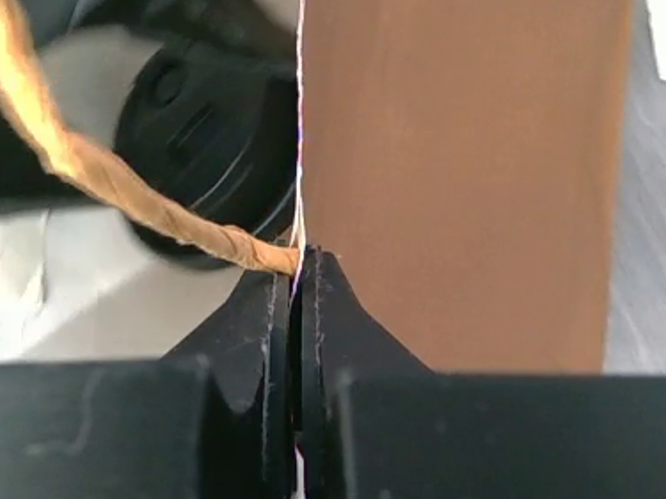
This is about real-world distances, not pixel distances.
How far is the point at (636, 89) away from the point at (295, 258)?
Looks like 316 mm.
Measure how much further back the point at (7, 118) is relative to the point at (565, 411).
The point at (7, 118) sits 169 mm further back.
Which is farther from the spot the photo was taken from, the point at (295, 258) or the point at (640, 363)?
Probably the point at (640, 363).
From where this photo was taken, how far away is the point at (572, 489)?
That's 33 mm.
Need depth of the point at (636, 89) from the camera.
Close to 382 mm.
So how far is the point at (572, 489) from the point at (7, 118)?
Roughly 210 mm in a straight line.
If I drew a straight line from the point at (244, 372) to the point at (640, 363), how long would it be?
Somewhere around 352 mm.
